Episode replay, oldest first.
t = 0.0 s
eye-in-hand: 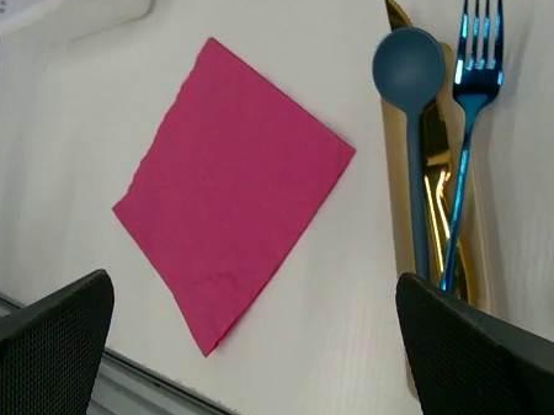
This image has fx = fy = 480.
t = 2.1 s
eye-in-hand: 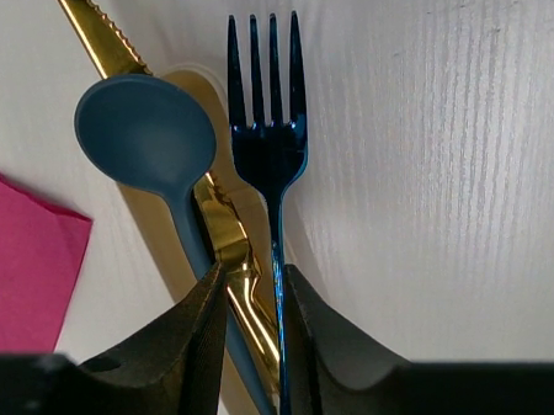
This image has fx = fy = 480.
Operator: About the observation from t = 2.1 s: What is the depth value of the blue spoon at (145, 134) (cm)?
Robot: 14.2 centimetres.
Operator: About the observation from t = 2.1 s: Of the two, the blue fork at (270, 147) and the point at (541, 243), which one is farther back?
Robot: The point at (541, 243).
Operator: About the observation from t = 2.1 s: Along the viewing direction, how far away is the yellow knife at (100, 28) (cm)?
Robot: 14.4 centimetres.
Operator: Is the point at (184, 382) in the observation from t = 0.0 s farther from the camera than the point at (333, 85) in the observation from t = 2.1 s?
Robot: Yes.
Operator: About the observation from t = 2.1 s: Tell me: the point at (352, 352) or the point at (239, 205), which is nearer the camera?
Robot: The point at (352, 352).
